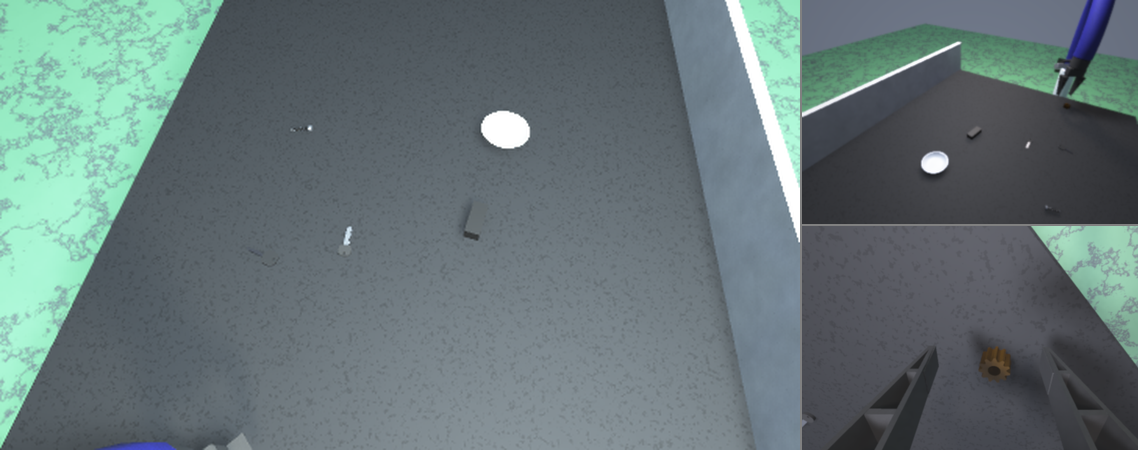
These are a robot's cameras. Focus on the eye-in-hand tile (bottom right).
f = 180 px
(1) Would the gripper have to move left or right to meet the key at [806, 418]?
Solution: Left.
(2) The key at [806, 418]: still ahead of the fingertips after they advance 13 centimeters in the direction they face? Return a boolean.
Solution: False
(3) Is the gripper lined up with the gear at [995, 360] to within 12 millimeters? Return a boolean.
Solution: False
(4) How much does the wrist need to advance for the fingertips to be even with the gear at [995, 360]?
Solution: About 29 millimeters.
